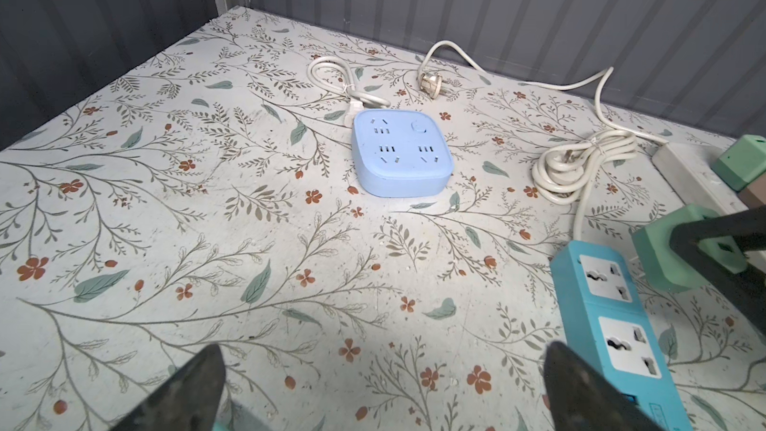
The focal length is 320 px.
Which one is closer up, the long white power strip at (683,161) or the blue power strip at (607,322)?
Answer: blue power strip
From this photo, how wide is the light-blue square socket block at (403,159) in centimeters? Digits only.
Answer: 10.0
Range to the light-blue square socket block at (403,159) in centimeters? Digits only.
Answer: 31.3
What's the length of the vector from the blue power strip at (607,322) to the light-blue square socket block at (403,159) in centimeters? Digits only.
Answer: 20.0
